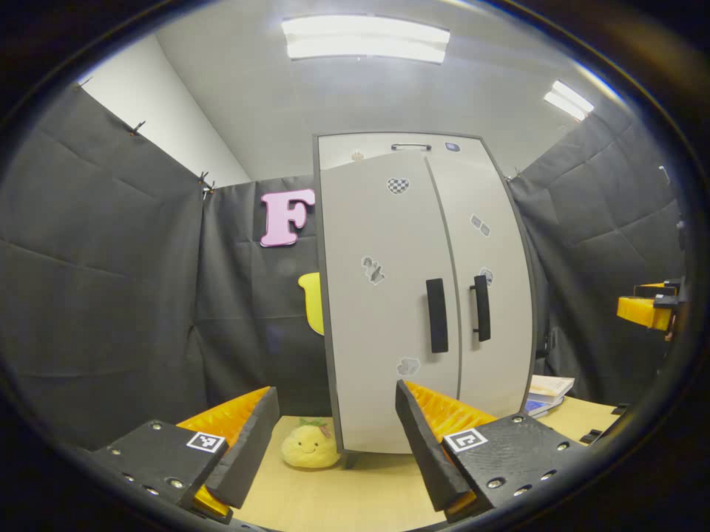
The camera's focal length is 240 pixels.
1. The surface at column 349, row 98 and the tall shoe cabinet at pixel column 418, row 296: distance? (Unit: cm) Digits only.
221.5
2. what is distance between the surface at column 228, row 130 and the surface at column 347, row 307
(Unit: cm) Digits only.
256.1
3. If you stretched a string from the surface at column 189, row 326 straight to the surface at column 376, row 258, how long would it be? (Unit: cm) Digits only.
92.1
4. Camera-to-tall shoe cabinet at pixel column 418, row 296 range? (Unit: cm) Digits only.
44.9
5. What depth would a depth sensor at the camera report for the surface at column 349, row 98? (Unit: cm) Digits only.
168.0
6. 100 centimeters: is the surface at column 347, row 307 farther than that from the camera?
nope
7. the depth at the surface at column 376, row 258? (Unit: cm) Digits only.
47.6
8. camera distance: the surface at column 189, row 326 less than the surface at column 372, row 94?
yep
